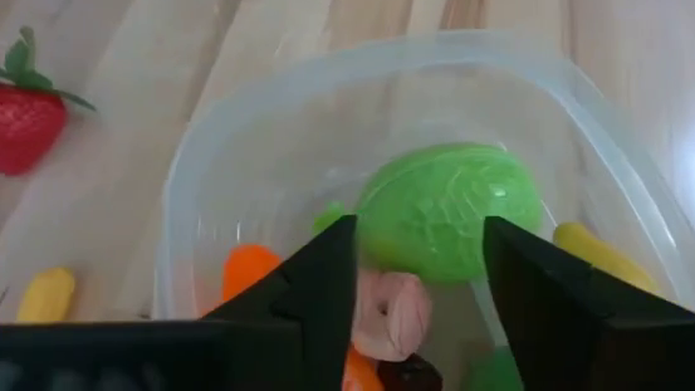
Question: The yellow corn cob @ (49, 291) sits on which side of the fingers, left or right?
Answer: Left.

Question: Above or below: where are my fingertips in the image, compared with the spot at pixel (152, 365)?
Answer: Above.

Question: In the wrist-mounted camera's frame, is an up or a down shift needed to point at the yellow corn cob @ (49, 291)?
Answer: Down.

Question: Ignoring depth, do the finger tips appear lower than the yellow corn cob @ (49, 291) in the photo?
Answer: No.

